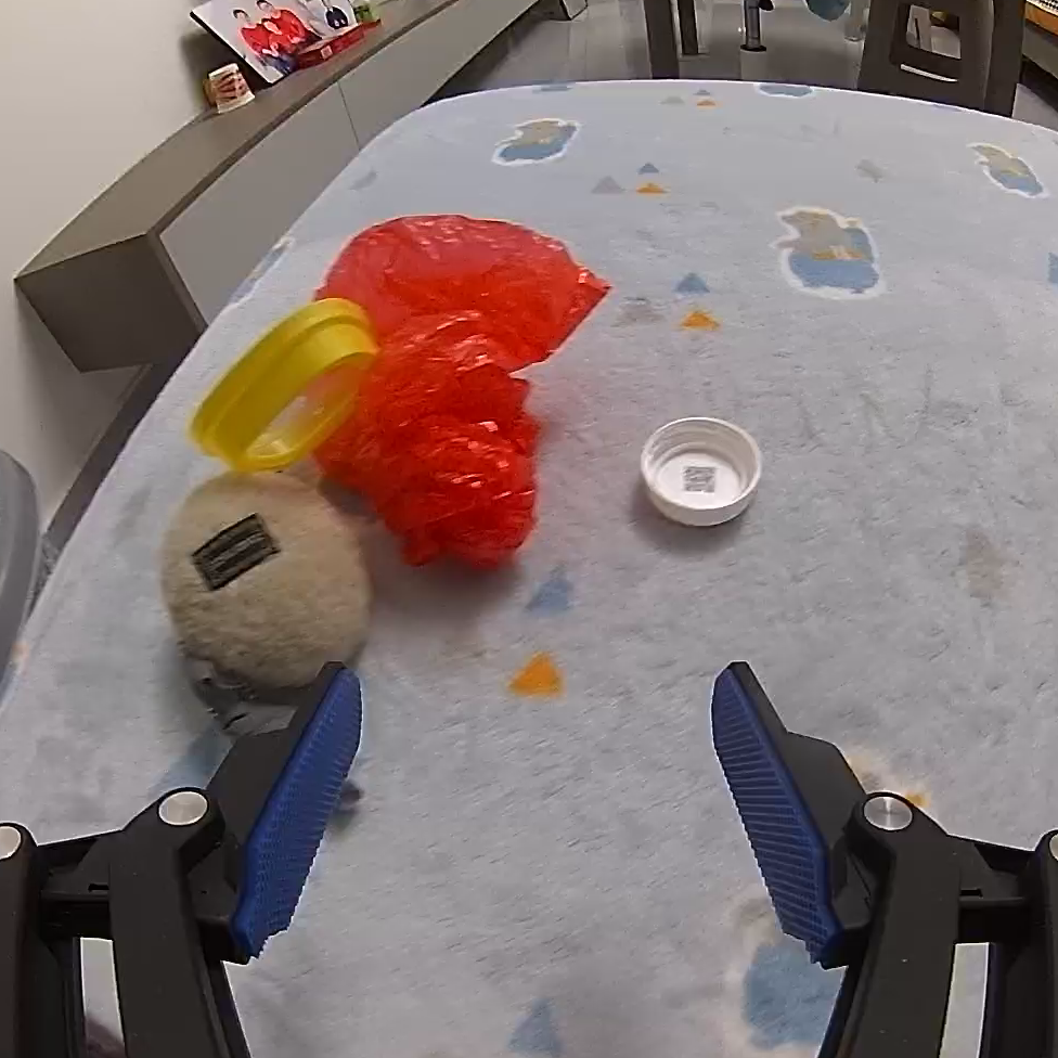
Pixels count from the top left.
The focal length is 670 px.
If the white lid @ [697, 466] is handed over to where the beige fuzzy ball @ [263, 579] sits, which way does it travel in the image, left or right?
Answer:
left
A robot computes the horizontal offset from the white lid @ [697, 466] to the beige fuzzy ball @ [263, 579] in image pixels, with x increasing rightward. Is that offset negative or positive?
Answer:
negative
